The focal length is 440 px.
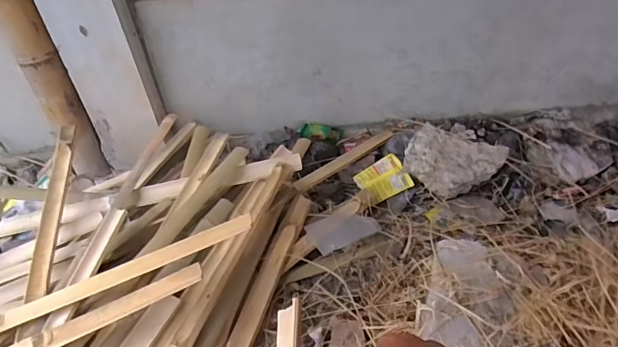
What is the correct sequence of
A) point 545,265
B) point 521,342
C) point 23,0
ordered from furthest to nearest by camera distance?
1. point 23,0
2. point 545,265
3. point 521,342

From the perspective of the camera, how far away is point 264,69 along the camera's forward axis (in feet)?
3.532

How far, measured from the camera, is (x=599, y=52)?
1058mm

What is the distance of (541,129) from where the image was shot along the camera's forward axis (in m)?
1.090

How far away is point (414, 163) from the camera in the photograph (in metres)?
1.016

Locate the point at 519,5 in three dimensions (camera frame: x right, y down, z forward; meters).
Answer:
(0.471, -0.377, 0.973)

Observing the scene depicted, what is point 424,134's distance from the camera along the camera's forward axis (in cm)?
104.3

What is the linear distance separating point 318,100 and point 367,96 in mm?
128

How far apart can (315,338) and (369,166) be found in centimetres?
46.3

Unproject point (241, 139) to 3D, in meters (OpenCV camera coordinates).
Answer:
(-0.185, -0.093, 1.194)

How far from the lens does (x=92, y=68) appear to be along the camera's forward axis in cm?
100.8

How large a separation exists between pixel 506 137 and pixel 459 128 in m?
0.118

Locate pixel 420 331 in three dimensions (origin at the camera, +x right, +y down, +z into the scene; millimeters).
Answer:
(180, 256, 704)

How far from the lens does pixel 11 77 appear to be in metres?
1.095

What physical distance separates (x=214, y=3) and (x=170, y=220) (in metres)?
0.491

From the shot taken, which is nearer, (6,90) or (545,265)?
(545,265)

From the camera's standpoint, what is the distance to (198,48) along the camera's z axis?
103.9cm

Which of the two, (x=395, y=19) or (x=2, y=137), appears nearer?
(x=395, y=19)

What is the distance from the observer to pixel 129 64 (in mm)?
997

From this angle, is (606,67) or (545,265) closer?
(545,265)

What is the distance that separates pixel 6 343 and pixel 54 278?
0.398ft

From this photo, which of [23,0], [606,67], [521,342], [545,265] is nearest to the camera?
[521,342]

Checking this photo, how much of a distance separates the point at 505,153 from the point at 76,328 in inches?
37.21
